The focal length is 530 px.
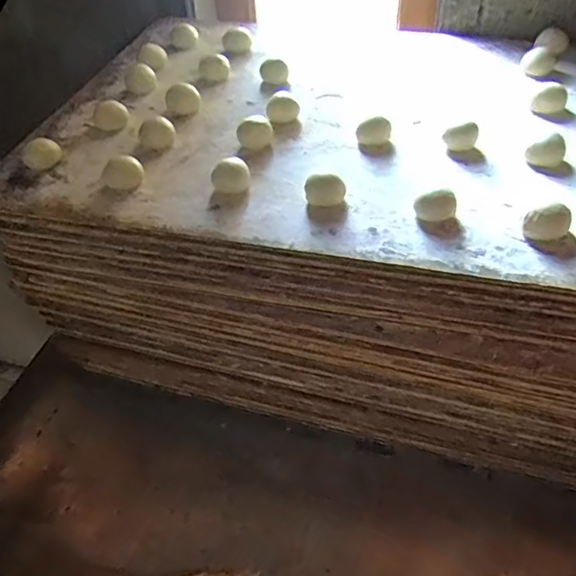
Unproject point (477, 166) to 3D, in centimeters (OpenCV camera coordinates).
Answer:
(16.3, -10.5, 45.9)

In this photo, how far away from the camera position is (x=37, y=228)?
46.7cm

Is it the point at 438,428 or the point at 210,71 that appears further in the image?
the point at 210,71

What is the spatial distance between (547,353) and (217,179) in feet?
0.973

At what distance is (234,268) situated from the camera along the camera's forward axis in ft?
1.420

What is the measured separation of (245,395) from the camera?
0.549 metres

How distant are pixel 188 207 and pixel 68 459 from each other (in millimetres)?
292

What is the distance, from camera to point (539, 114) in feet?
1.704

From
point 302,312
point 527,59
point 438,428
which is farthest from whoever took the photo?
point 527,59

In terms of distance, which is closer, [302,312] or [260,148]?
[302,312]

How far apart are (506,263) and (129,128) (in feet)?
1.262

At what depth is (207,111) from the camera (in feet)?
1.841

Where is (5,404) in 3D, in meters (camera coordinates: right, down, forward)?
(-0.302, 0.124, 0.570)

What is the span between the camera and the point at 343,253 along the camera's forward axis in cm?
39.4

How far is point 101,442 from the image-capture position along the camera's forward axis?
0.549 m

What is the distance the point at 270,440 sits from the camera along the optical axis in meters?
0.542

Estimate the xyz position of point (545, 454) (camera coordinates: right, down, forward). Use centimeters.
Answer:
(22.5, 14.5, 46.5)

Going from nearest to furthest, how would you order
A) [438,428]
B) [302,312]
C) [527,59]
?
[302,312] < [438,428] < [527,59]

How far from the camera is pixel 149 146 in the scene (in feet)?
1.692

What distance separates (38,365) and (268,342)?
0.289 meters

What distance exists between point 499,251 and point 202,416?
0.343 meters

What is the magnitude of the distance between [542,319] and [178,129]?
0.384 m

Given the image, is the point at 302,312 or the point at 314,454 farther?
the point at 314,454
